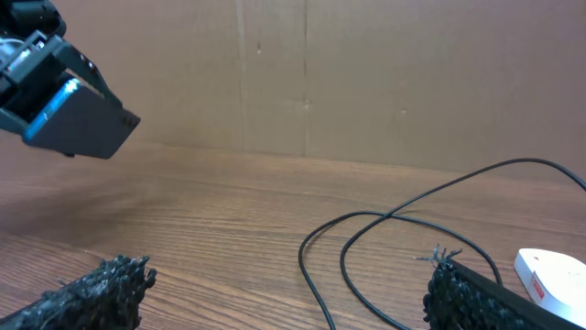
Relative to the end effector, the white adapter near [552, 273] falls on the right.
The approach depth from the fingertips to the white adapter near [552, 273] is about 15.8 cm.
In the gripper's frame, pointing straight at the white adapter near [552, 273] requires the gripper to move down.
